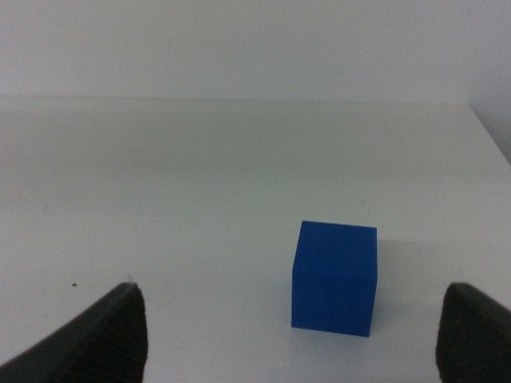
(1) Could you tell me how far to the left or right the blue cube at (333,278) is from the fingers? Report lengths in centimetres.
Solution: 3.1 right
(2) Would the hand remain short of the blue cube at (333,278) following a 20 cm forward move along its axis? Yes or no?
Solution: No.
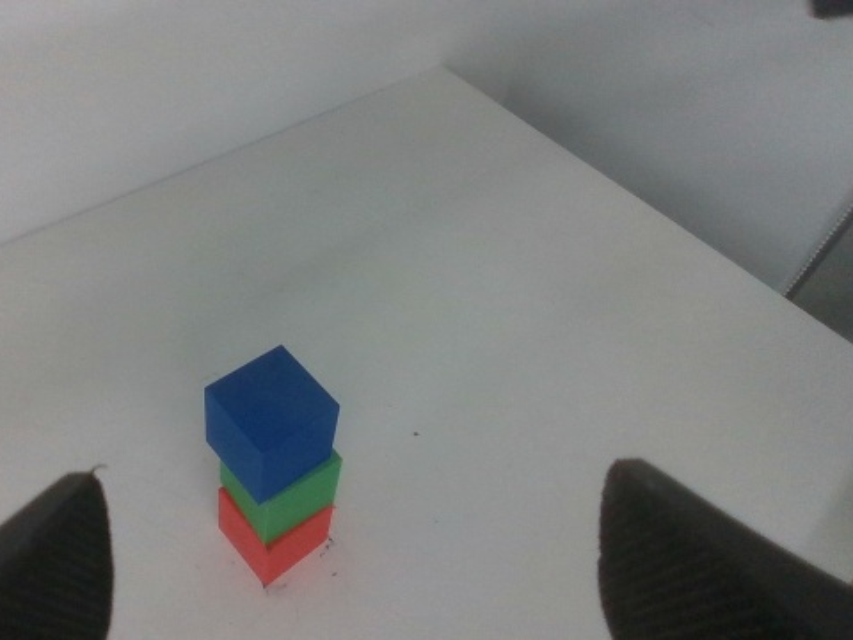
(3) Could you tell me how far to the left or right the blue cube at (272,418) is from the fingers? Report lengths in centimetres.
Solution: 3.1 left
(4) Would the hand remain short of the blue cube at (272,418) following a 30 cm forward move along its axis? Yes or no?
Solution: No.
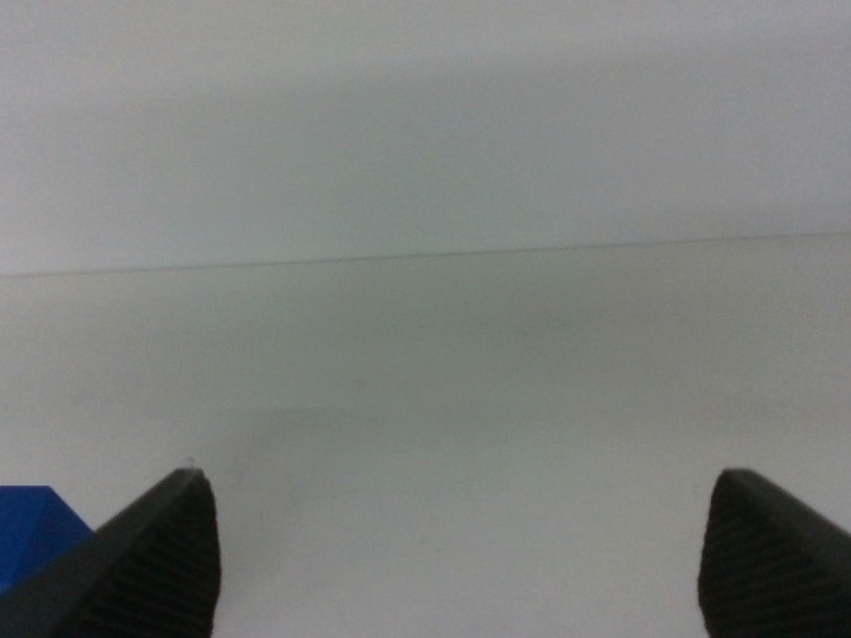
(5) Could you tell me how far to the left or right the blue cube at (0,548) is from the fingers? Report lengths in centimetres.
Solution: 20.1 left
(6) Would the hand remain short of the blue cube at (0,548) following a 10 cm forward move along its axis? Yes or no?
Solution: Yes.
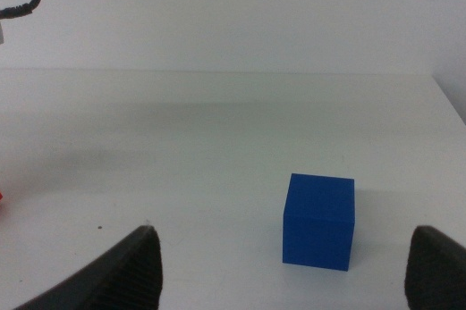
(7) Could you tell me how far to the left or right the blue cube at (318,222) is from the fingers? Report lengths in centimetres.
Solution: 3.1 right
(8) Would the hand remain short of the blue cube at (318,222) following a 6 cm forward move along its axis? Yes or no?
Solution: Yes.
